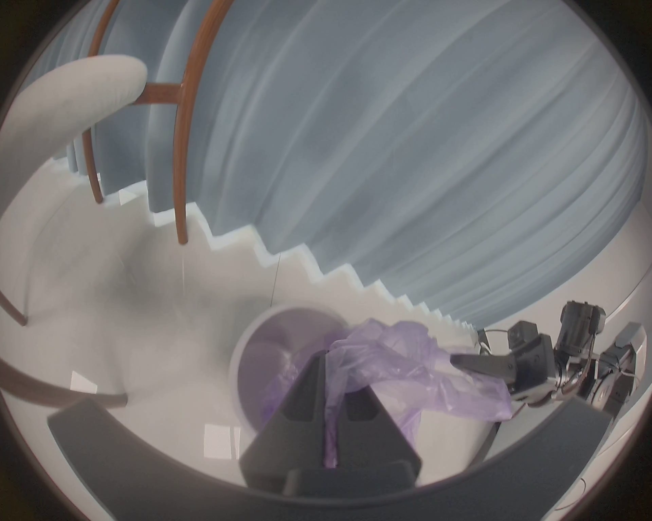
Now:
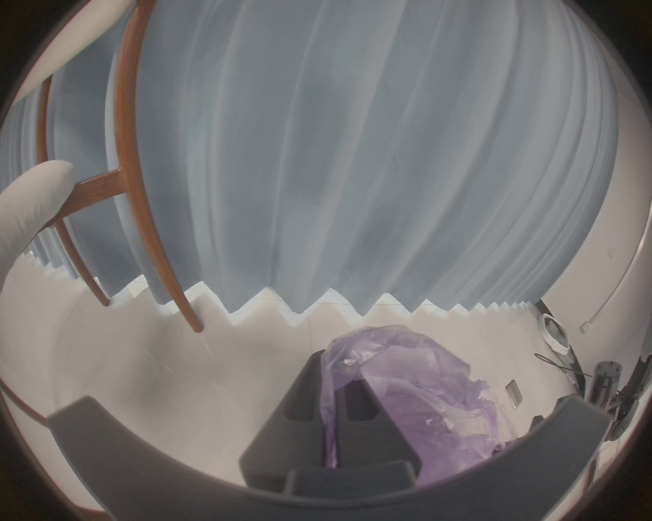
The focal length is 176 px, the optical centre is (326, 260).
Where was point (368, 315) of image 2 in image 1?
[329, 276]
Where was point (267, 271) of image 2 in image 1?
[256, 211]
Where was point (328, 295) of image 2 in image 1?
[300, 248]
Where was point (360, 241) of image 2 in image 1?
[341, 211]
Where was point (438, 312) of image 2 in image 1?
[387, 296]
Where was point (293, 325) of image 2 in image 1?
[263, 265]
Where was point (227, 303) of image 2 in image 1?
[213, 227]
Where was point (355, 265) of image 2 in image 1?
[330, 229]
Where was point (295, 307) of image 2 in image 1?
[270, 249]
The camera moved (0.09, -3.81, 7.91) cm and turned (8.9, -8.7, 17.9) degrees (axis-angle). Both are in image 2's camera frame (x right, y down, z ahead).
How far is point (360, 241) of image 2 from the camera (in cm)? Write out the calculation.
Same point in image 1: (341, 211)
Lens distortion: small
Without the rotation = (341, 211) rotated by (-8.9, 8.7, -17.9) degrees = (356, 232)
Disparity in y = 232 − 241 = -9 px, too small to triangulate
Depth by eye ≈ 41.9 cm
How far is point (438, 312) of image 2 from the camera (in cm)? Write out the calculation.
Same point in image 1: (387, 296)
Lens distortion: too large to triangulate
Depth by eye ≈ 64.0 cm
